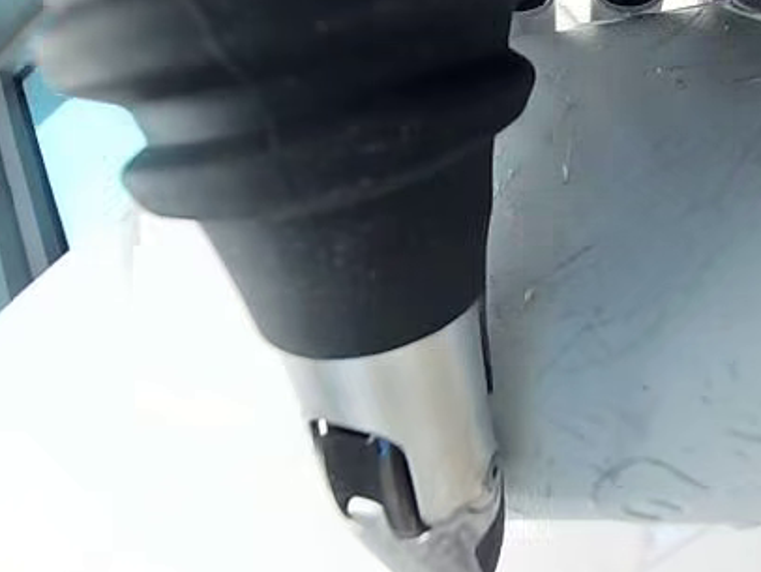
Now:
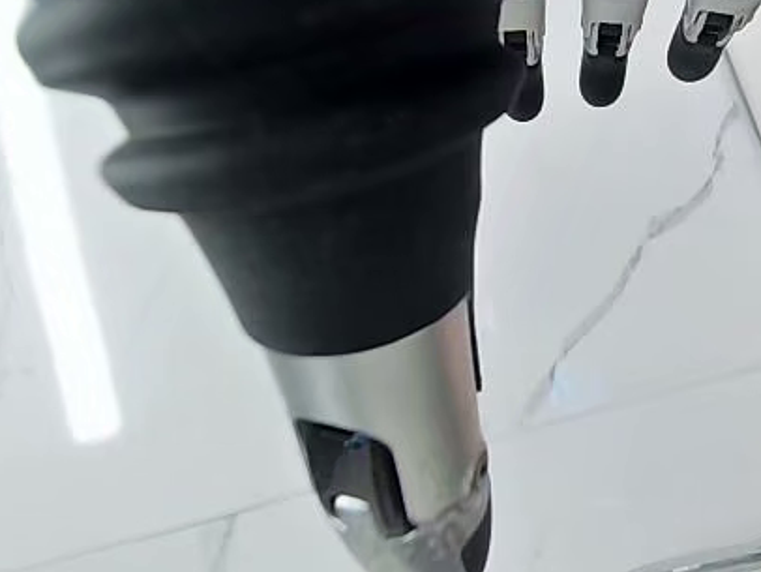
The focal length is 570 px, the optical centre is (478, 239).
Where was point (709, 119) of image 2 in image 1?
hidden
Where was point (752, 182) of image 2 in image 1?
hidden
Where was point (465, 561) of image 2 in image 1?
on the gripper
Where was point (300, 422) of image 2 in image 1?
on the gripper
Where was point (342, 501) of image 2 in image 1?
on the gripper
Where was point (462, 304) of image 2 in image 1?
on the gripper
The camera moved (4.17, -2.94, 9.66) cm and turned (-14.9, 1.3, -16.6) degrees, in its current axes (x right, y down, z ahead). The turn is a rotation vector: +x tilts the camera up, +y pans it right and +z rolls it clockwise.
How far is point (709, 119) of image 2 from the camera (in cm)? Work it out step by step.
Match in image 1: hidden, so can't triangulate
Depth by eye ≈ 56.7 cm
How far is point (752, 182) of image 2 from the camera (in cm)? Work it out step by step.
Match in image 1: hidden, so can't triangulate
Depth by eye ≈ 55.4 cm
